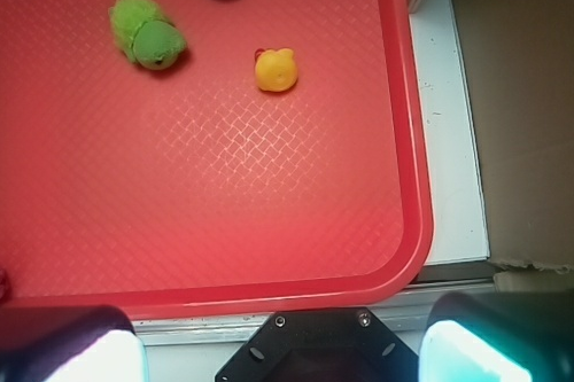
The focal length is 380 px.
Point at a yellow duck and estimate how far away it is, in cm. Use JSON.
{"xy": [278, 72], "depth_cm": 27.3}
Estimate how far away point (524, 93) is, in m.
0.220
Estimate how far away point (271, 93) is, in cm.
29.0
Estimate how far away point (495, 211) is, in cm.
26.7
